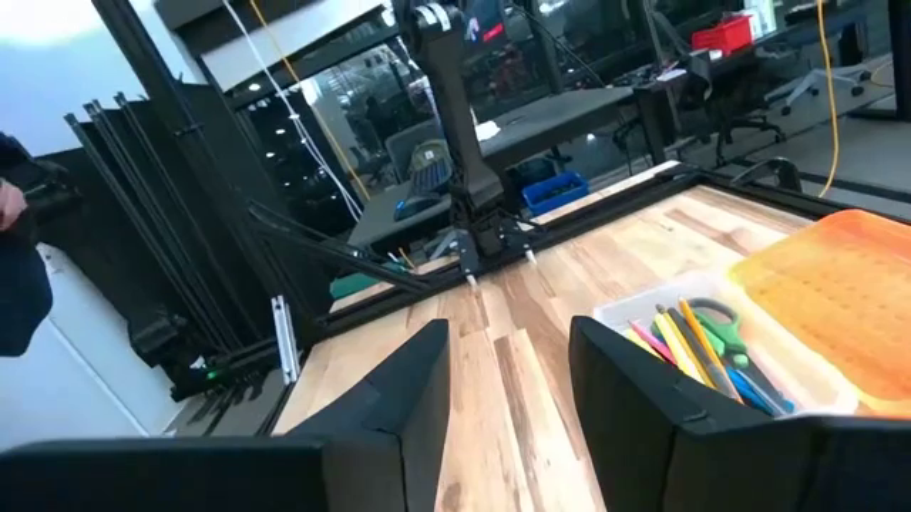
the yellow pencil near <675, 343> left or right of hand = right
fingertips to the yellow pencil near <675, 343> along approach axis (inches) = 10
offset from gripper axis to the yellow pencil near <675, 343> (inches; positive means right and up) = [7, -6]
